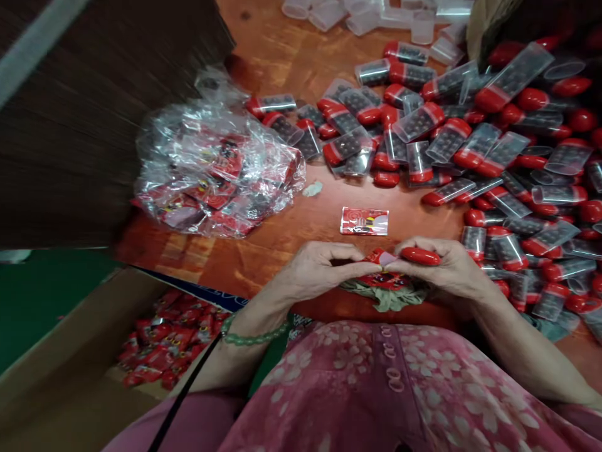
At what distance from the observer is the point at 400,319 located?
0.900 feet

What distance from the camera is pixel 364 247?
0.292m

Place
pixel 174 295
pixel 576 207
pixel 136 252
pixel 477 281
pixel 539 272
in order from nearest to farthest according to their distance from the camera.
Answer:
pixel 477 281 → pixel 576 207 → pixel 539 272 → pixel 136 252 → pixel 174 295

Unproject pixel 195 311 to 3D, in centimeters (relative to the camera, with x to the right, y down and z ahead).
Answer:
(-28.2, 32.0, 67.0)

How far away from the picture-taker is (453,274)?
16.3 centimetres

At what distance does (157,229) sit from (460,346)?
1.461ft

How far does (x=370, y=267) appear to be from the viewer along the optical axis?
199 mm

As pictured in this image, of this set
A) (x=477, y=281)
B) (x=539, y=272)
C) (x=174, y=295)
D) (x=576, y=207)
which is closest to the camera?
(x=477, y=281)

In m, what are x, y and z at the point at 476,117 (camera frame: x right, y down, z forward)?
(0.213, -0.180, 0.203)

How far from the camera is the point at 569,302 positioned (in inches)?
7.70

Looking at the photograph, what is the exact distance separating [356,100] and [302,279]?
1.067 feet

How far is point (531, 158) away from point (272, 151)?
1.152 ft

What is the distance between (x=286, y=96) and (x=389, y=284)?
382 mm

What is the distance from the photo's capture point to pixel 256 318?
8.39 inches

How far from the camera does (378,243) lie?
0.290 m

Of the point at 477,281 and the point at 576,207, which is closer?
the point at 477,281

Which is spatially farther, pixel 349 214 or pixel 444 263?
pixel 349 214

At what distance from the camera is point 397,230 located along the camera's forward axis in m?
0.278

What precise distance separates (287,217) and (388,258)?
174 millimetres

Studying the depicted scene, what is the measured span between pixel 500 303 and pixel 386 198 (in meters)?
0.219

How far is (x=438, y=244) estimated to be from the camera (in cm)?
17.3

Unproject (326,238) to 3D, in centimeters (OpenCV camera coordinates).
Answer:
(4.0, 2.6, 30.7)

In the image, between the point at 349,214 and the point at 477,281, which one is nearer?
the point at 477,281
